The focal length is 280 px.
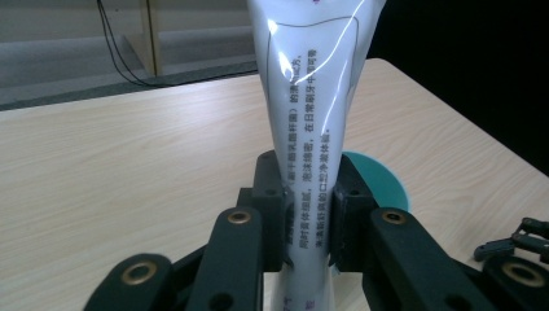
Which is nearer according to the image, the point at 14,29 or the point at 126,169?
the point at 126,169

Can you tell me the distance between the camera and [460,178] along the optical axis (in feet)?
1.394

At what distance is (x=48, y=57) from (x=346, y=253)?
1729 millimetres

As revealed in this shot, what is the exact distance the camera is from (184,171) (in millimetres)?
329

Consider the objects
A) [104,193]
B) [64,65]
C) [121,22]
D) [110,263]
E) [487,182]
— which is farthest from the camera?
[64,65]

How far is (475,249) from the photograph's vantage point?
12.65 inches

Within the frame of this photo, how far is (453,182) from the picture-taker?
1.365ft

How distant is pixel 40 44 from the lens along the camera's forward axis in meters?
1.299

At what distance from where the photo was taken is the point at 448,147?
1.548ft

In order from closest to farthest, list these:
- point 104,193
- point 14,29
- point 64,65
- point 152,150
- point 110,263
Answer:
point 110,263, point 104,193, point 152,150, point 14,29, point 64,65

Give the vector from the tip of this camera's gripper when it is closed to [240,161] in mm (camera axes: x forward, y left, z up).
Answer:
(245, 53, 0)

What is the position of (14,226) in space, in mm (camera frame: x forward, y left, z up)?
(251, 234, -63)

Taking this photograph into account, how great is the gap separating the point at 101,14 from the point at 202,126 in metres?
1.127

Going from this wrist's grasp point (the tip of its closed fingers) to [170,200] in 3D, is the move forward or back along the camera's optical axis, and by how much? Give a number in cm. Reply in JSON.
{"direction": "forward", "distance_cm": 18.7}

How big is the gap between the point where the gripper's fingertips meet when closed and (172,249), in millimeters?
203

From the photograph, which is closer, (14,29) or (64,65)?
(14,29)

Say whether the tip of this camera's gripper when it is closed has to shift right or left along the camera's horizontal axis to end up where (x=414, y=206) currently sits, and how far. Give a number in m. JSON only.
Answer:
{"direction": "right", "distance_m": 0.174}

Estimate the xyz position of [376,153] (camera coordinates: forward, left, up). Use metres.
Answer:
(0.422, -0.153, 0.003)

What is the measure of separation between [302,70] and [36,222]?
0.993 feet

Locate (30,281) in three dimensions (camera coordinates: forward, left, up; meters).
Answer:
(0.226, 0.198, -0.102)

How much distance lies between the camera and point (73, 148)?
12.54 inches

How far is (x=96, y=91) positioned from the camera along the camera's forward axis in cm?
134.3

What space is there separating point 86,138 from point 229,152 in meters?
0.171

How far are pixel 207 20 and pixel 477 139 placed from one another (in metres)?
1.387

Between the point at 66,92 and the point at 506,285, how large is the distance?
5.370 ft

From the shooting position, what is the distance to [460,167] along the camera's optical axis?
1.447 feet

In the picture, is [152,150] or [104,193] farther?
[152,150]
